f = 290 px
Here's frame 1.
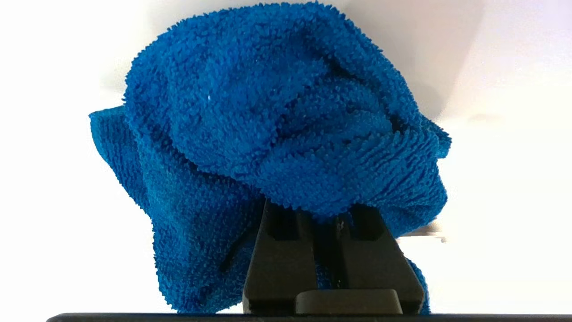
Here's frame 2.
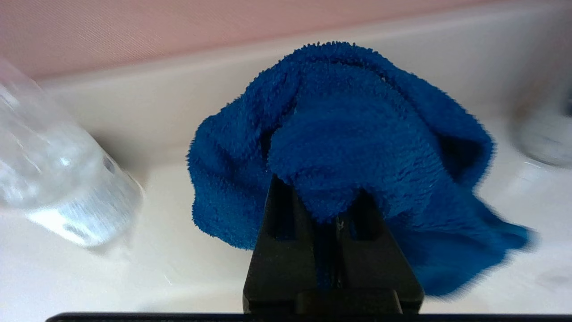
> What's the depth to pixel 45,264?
30.2 cm
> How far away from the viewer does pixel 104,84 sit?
23.6 cm
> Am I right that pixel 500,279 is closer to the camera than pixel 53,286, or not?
yes
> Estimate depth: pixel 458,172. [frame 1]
16.3 cm
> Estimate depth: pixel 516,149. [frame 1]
16.0 cm
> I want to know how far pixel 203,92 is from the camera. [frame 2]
24.5 cm
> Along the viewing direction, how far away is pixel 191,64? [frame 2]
23.1 cm
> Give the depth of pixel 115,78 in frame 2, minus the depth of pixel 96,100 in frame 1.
6.2 cm
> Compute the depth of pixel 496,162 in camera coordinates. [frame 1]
16.1 cm
